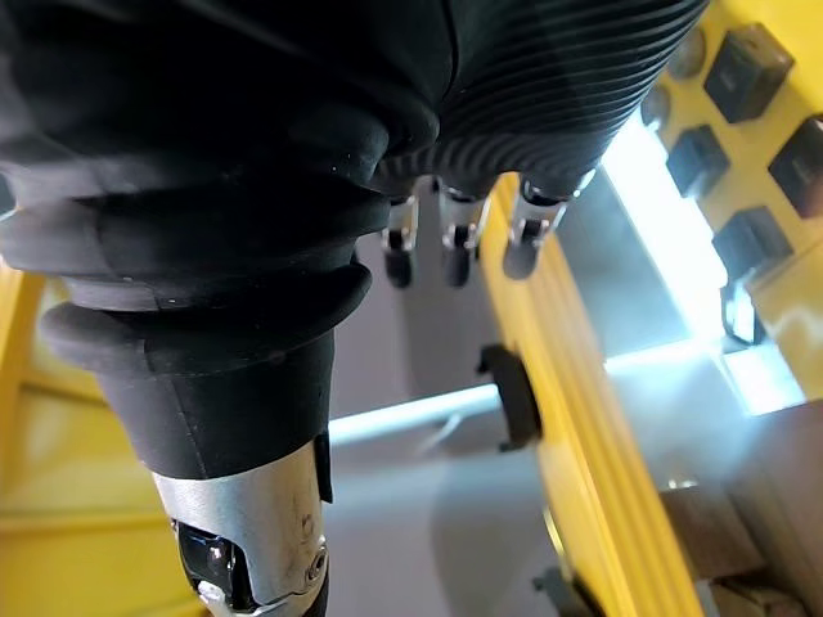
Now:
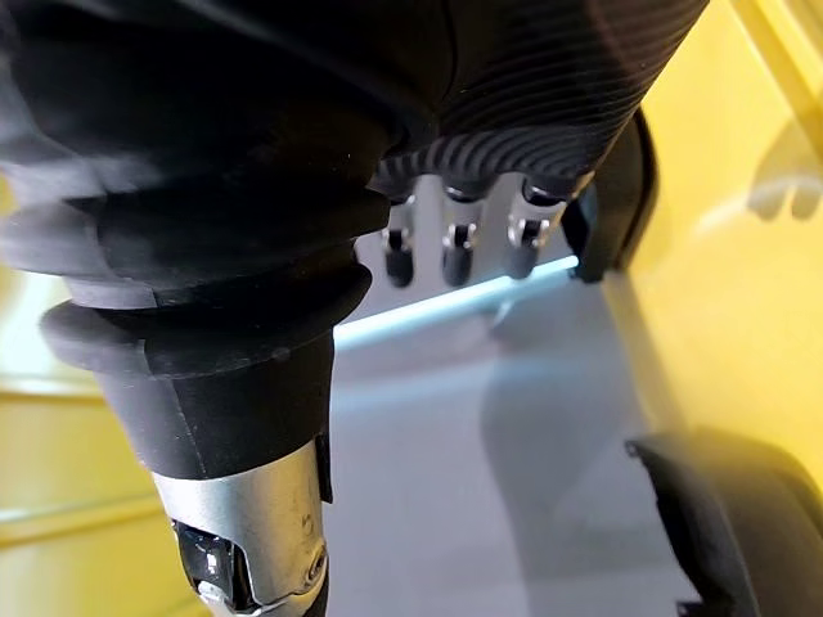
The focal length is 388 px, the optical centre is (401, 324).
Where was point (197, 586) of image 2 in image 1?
on the gripper
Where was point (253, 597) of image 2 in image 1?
on the gripper
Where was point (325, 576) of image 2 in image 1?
on the gripper
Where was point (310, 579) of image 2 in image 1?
on the gripper
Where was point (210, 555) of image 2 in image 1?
on the gripper
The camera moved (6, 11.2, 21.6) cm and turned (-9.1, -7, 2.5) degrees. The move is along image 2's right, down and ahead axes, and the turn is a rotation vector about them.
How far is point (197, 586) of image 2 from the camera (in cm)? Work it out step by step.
In image 1: it moves with the camera, so can't triangulate
Estimated depth: about 9.4 cm
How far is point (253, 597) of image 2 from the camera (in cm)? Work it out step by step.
In image 1: it moves with the camera, so can't triangulate
Estimated depth: about 8.7 cm
